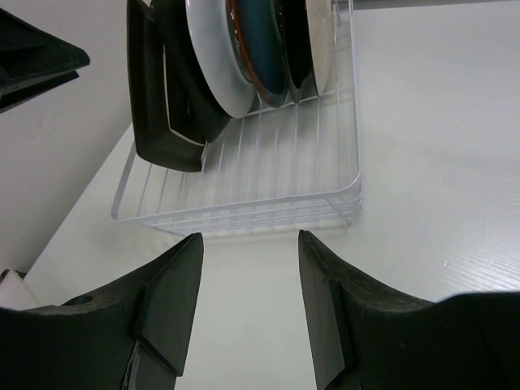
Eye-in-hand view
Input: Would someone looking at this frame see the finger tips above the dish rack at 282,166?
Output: no
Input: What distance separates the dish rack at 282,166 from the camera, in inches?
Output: 17.8
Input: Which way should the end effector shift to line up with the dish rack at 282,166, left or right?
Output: right
